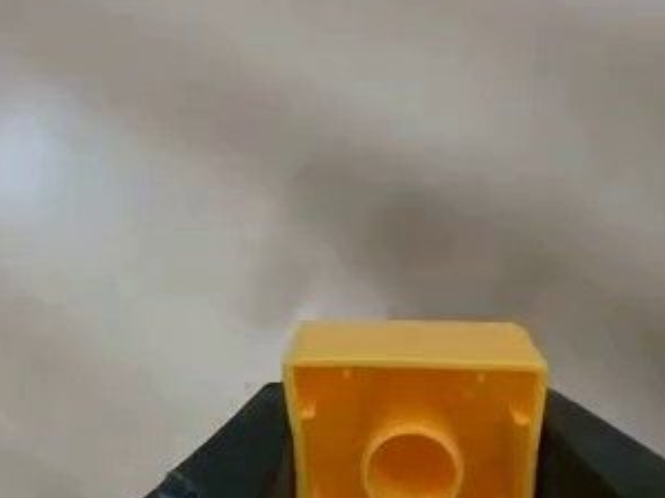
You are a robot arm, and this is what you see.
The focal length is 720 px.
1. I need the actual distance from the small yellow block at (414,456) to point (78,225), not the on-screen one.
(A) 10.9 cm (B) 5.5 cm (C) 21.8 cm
C
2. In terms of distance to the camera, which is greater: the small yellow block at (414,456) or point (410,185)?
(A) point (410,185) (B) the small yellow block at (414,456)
A
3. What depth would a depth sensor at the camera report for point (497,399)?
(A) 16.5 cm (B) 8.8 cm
B
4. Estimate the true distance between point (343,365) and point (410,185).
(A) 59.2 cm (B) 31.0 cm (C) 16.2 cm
C
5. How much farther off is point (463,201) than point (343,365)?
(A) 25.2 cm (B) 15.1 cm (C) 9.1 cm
B
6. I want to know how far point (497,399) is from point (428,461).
1.2 cm.
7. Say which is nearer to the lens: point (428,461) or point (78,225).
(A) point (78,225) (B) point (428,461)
B
